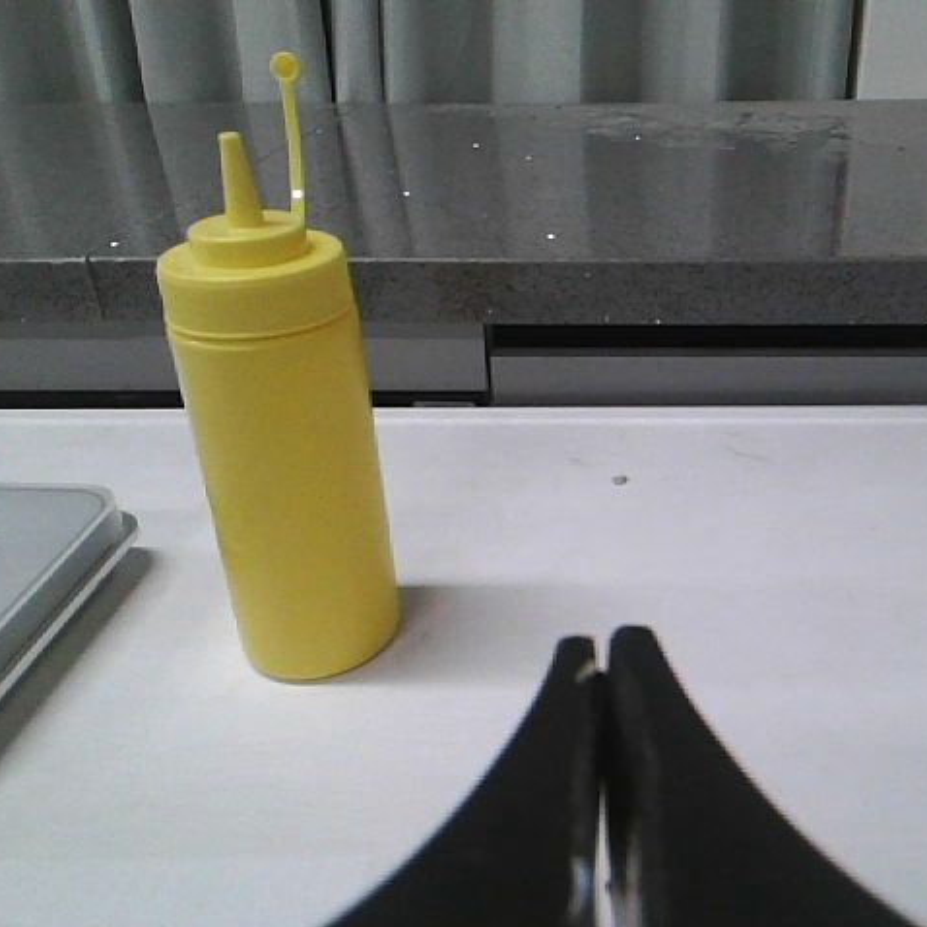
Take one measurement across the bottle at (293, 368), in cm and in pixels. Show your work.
Physical size ~ 6.0 cm
Edge pixels: (183, 394), (364, 352)
Size in the image = sqrt((364 - 183)**2 + (394 - 352)**2) = 186 px
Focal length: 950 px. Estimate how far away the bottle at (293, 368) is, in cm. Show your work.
Distance from the camera = focal length * physical size / size in the image = 950 * 6.0 / 186 = 30.6 cm
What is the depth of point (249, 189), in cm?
31.5
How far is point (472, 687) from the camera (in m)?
0.37
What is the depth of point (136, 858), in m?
0.30
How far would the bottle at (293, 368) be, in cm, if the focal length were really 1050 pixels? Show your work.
Distance from the camera = focal length * physical size / size in the image = 1050 * 6.0 / 186 = 33.9 cm
